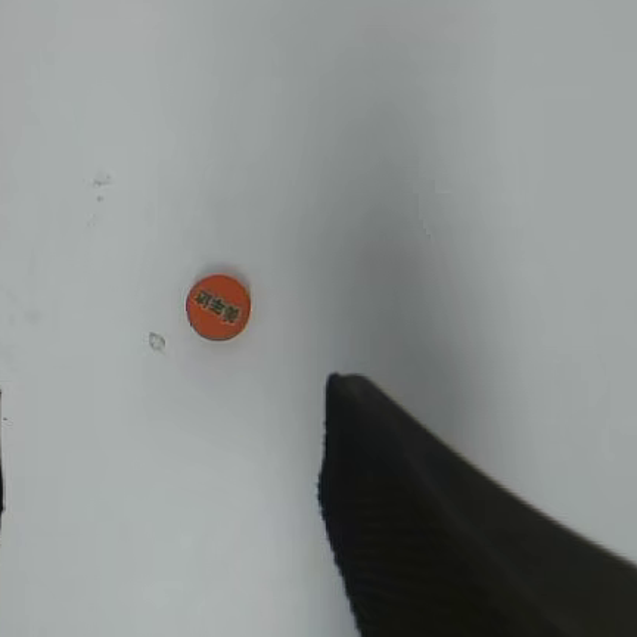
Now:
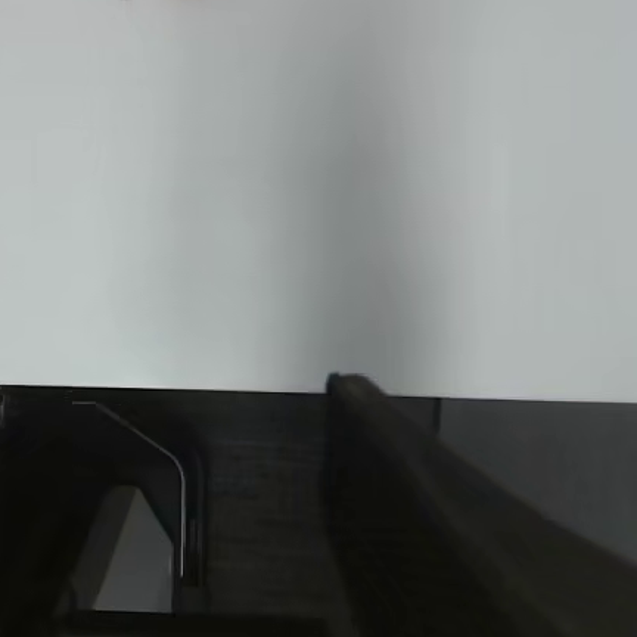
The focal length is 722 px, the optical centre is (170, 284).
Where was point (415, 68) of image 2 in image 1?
[465, 420]
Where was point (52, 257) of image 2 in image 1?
[89, 622]
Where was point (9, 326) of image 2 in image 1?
out of view
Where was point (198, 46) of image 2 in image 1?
[235, 396]
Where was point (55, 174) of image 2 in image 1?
[91, 530]
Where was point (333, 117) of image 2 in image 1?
hidden
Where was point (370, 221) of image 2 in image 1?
hidden
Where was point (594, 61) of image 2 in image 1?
out of view
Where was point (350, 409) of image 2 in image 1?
on the gripper
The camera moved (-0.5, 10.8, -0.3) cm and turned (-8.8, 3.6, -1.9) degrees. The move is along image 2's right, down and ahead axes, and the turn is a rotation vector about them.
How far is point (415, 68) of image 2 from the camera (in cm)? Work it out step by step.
Same point in image 1: (465, 420)
Lens distortion: small
Corrected for the turn = (465, 420) rotated by (8.8, -3.6, 1.9) degrees = (406, 314)
Disparity in y = 314 - 68 = 246 px
Pixels from centre = 314 - 284 = 30 px
Depth = (focal length · move down - pixels from centre · move ahead) / disparity = (722 · 10.8 - 30 · (-0.3)) / 246 = (7797.6 - (-9)) / 246 = 7806.6 / 246 = 31.7 cm
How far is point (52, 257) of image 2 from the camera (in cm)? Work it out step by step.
Same point in image 1: (89, 622)
Lens distortion: small
Corrected for the turn = (89, 622) rotated by (8.8, -3.6, 1.9) degrees = (40, 494)
Disparity in y = 494 - 257 = 237 px
Pixels from centre = 494 - 284 = 210 px
Depth = (focal length · move down - pixels from centre · move ahead) / disparity = (722 · 10.8 - 210 · (-0.3)) / 237 = (7797.6 - (-63)) / 237 = 7860.6 / 237 = 33.2 cm
